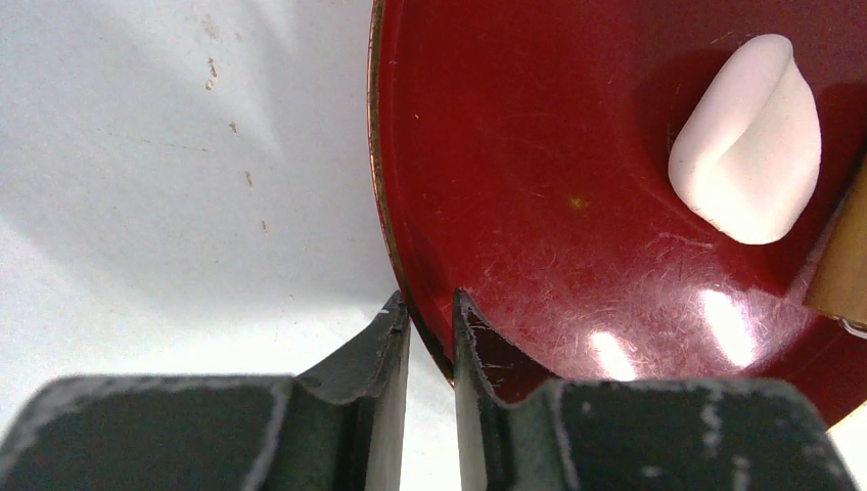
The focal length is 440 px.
Q: lateral offset of the red plate located at <537, 94> from the end effector's fingertips.
[A] 0.035 m to the right
[B] 0.035 m to the left
-> A
Give the distance from the end effector fingertips to the wooden roller located at <838, 286>.
[A] 0.369 m
[B] 0.258 m
[C] 0.181 m
[D] 0.528 m
-> C
Tell me how far into the scene the red plate located at <537, 94> sits, measured from the camera.
[A] 0.253 m
[B] 0.145 m
[C] 0.440 m
[D] 0.766 m
-> B
